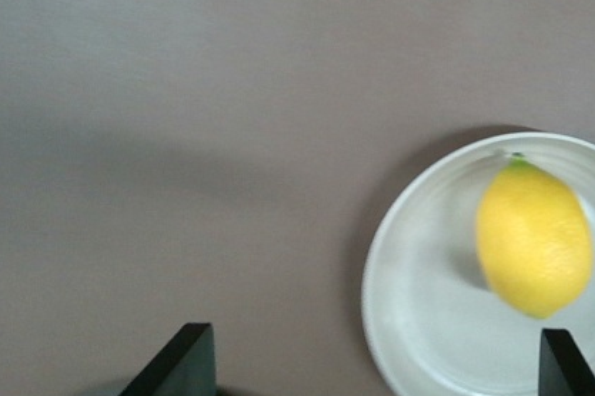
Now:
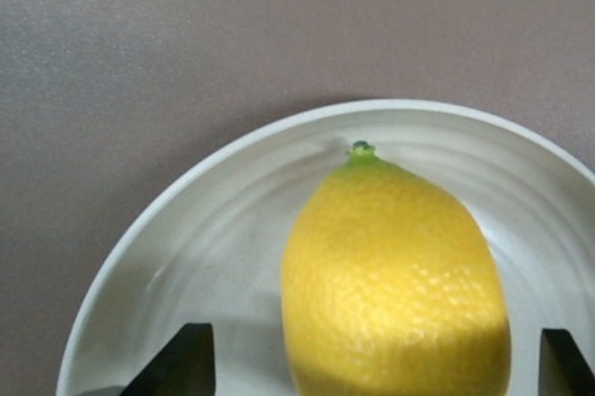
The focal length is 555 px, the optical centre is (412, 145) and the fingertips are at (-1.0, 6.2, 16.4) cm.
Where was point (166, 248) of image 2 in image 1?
[412, 205]
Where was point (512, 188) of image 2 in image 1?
[593, 180]
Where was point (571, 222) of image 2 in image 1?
out of view
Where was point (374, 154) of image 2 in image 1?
[524, 159]
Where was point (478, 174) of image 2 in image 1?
[575, 171]
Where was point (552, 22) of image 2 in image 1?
out of view
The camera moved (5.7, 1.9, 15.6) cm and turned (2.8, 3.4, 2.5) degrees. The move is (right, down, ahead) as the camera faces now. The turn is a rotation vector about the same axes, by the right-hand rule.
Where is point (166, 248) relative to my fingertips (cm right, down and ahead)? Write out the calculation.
Match in image 1: (412, 205)
Lens distortion: small
Corrected for the turn = (412, 205) rotated by (-2.8, -3.4, -2.5) degrees = (382, 233)
Shift in x = 382 − 166 = 216 px
Pixels from centre = 382 − 412 = -30 px
Depth = (focal length × move right − pixels from centre × move ahead) ÷ shift = (555 × 5.7 − (-30) × 15.6) ÷ 216 = (3163.5 − (-468)) ÷ 216 = 3631.5 ÷ 216 = 16.8 cm
Right of the camera = (x − centre x) × depth ÷ focal length = (166 − 412) × 16.8 ÷ 555 = -7.4 cm
Down from the camera = (y − centre y) × depth ÷ focal length = (248 − 145) × 16.8 ÷ 555 = 3.1 cm
From the fingertips = (right, down, depth) − fingertips = (-7.4, 3.1, 16.8) − (-1.0, 6.2, 16.4) = (-6.4, -3.1, 0.4) cm
If I closed now, would that point be between the fingertips? no
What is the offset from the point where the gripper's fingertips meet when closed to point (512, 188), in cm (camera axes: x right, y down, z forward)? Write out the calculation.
Match in image 1: (593, 180)
Lens distortion: small
Corrected for the turn = (593, 180) rotated by (-2.8, -3.4, -2.5) degrees = (560, 199)
Shift in x = 560 − 512 = 48 px
Pixels from centre = 560 − 412 = 148 px
Depth = (focal length × move right − pixels from centre × move ahead) ÷ shift = (555 × 5.7 − 148 × 15.6) ÷ 48 = (3163.5 − 2308.8) ÷ 48 = 854.7 ÷ 48 = 17.8 cm
Right of the camera = (x − centre x) × depth ÷ focal length = (512 − 412) × 17.8 ÷ 555 = 3.2 cm
Down from the camera = (y − centre y) × depth ÷ focal length = (188 − 145) × 17.8 ÷ 555 = 1.4 cm
From the fingertips = (right, down, depth) − fingertips = (3.2, 1.4, 17.8) − (-1.0, 6.2, 16.4) = (4.2, -4.8, 1.4) cm
If I closed now, would that point be between the fingertips? no
